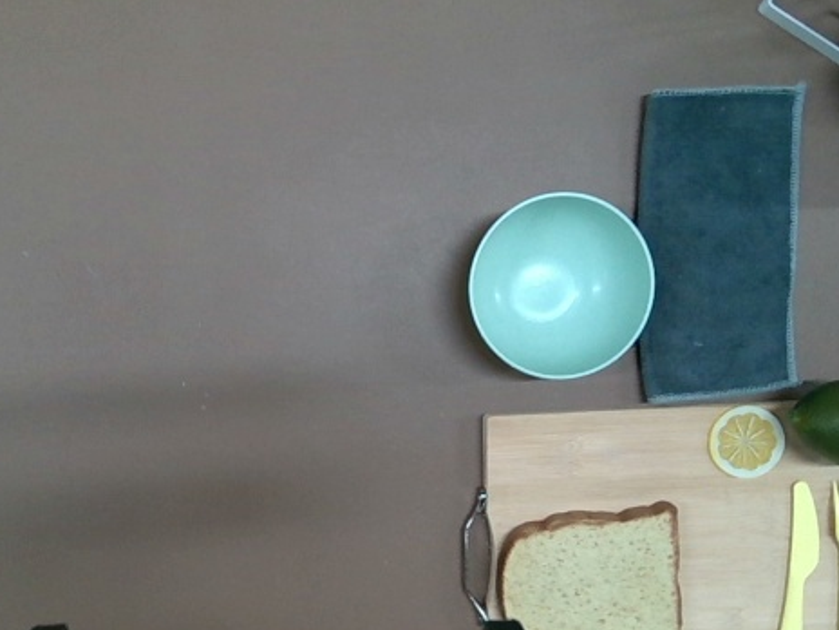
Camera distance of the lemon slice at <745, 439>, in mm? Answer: About 548 millimeters
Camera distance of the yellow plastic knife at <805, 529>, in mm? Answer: About 555 millimeters
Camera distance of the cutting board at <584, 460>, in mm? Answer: About 555 millimeters
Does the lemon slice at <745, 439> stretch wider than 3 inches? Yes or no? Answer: No
